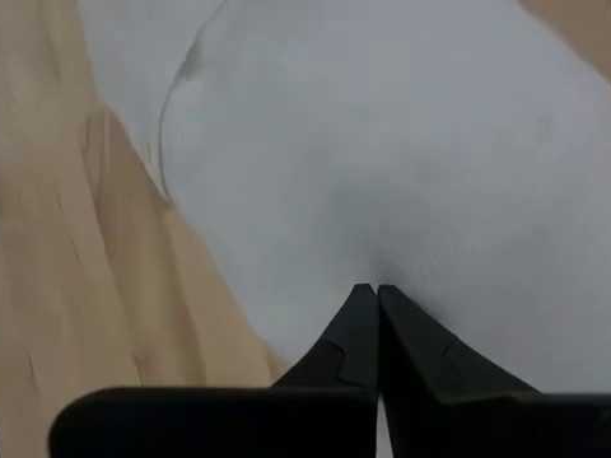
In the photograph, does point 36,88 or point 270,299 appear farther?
point 36,88

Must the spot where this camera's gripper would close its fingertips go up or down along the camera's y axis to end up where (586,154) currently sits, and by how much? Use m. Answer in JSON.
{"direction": "up", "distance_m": 0.047}

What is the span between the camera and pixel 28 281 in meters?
0.304

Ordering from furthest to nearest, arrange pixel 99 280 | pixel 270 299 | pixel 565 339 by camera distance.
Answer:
pixel 99 280 → pixel 270 299 → pixel 565 339

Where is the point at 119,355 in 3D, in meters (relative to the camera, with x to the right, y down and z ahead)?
(-0.119, 0.081, 0.271)

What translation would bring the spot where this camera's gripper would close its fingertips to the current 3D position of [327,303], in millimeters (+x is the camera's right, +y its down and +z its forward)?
(-7, 14, 78)

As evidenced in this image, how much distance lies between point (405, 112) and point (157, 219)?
6.43 inches

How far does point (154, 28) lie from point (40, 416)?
274mm

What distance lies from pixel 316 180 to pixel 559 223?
0.099 metres

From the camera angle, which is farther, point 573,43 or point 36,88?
point 36,88

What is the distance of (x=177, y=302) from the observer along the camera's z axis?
25.2cm

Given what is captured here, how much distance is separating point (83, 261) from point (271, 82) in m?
0.181

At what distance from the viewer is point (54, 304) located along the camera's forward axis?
29.4 cm

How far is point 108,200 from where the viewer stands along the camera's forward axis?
273 mm

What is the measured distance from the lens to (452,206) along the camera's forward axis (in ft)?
0.520

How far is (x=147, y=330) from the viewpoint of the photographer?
10.31 inches

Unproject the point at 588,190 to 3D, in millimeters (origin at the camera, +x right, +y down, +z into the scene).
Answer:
(103, -14, 143)

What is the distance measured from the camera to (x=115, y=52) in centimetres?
27.0

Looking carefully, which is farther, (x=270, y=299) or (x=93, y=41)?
(x=93, y=41)

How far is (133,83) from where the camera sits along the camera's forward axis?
0.868 ft

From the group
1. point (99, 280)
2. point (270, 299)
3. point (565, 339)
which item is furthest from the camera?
point (99, 280)

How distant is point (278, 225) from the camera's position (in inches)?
7.96

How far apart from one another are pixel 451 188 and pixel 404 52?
0.063m

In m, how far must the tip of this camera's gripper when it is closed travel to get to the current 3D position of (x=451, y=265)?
0.064

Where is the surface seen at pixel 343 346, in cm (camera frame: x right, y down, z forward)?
(0.7, 2.0, 7.1)

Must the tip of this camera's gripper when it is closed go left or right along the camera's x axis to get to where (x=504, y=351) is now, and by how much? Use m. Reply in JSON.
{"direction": "right", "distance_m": 0.057}
